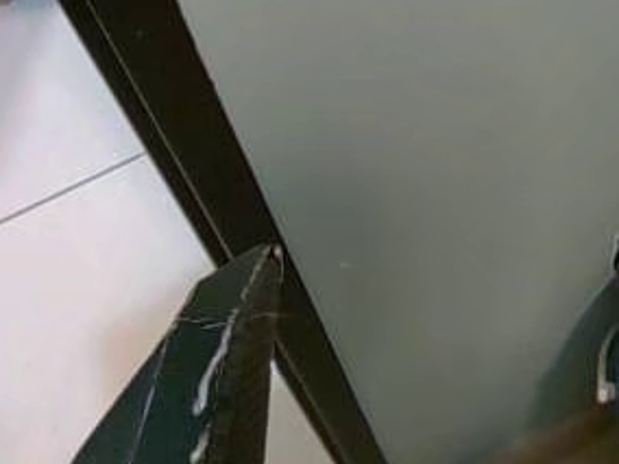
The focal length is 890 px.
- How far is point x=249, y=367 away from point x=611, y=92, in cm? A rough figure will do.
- 40 cm
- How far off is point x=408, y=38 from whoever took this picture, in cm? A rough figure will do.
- 35 cm
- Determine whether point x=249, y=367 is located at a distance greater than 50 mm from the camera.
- Yep
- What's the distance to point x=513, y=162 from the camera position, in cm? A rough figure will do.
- 45 cm
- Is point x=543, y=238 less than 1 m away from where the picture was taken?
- Yep
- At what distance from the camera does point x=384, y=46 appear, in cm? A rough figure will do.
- 35 cm
